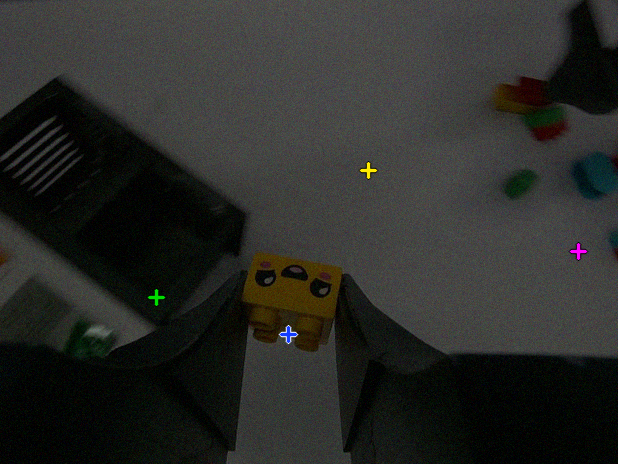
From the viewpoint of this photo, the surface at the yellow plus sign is 48.1 cm away.
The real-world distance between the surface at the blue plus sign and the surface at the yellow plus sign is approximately 37.2 cm.
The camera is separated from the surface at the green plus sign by 26.3 cm.
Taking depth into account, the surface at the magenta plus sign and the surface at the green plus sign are 54.2 cm apart.
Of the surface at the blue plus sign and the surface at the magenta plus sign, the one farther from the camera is the surface at the magenta plus sign.
